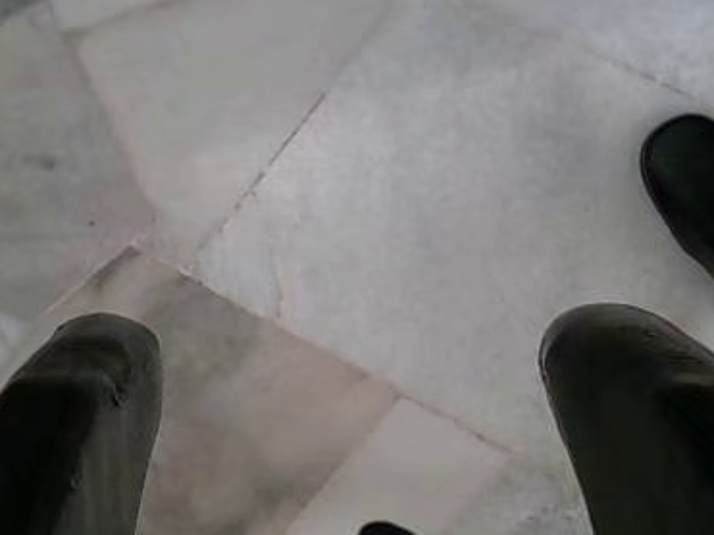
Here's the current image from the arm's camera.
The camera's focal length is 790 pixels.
With point (599, 524) as zero, what's the depth of the marble floor at (457, 131)? [inches] Roughly is fine. Just the number. -> 23
Checking: how far is point (314, 254) from my camera right now? [inches] Roughly is fine. Just the number. -> 28
closer one? point (591, 72) / point (276, 482) -> point (591, 72)
Looking at this photo, what's the depth of point (285, 470)? [inches] Roughly is fine. Just the number. -> 30
